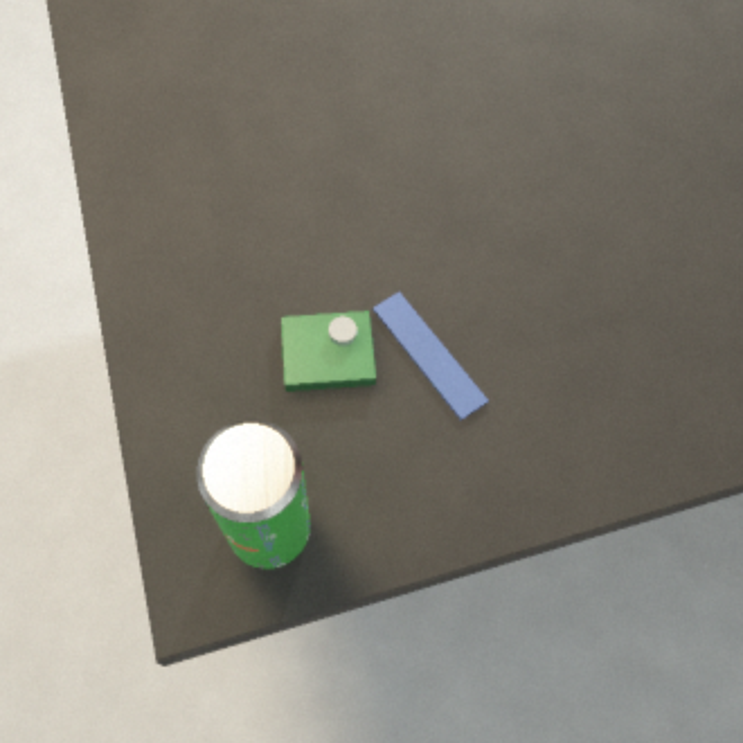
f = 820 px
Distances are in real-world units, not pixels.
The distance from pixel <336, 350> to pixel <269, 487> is 18.1 centimeters.
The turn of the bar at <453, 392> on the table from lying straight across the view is 55°.
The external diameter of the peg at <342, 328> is 1.9 centimeters.
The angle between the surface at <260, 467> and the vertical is 90°.
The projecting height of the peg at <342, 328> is 0.8 centimeters.
